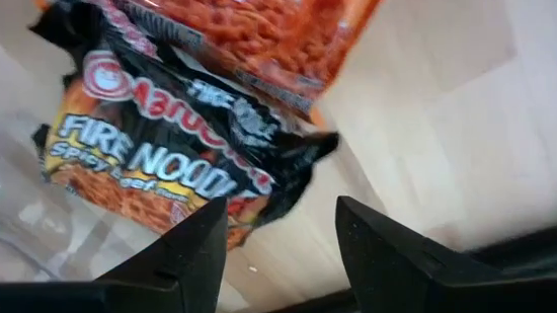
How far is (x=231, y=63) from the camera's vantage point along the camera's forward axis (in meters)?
0.136

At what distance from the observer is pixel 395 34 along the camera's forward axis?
0.161 m

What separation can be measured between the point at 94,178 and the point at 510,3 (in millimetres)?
212

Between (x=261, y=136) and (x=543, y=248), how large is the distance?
0.617ft

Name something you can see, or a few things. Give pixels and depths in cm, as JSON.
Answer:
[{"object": "dark packet", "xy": [155, 144], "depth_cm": 15.0}]

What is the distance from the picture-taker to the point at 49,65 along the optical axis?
0.563ft

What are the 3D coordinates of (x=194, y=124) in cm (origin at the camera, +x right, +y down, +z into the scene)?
(-3.7, -1.4, 14.6)

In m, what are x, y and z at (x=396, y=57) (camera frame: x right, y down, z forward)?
(0.057, -0.049, 0.166)

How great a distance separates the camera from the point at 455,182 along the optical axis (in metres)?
0.201

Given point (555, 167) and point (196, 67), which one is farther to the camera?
point (555, 167)

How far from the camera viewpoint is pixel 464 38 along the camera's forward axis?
6.32 inches

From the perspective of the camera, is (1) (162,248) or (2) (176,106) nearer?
(1) (162,248)

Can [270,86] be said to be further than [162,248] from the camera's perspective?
Yes

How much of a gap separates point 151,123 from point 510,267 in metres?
0.229

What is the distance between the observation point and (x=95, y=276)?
0.259m

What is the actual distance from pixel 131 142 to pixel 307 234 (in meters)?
0.131

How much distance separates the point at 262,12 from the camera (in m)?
0.125

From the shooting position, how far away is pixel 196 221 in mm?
85
